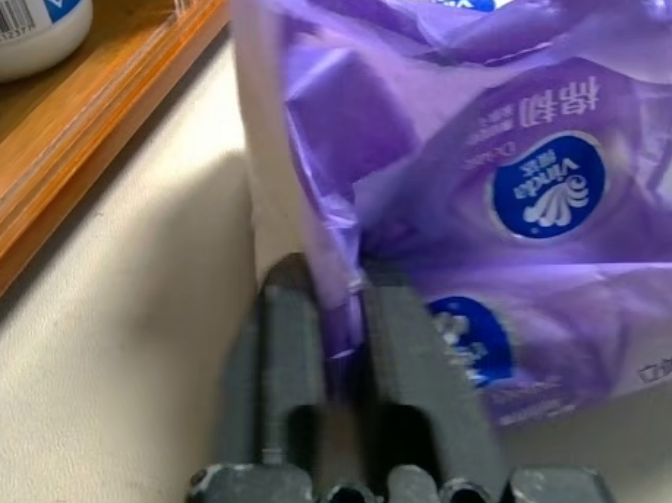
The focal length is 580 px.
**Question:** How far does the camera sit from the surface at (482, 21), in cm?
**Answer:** 10.7 centimetres

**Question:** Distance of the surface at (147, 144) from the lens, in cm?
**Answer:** 18.3 centimetres

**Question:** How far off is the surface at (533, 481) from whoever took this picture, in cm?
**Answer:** 6.5 centimetres

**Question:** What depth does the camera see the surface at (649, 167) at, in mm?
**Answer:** 110 millimetres

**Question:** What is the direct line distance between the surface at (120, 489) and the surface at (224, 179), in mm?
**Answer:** 93 millimetres

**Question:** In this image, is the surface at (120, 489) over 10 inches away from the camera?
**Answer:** no

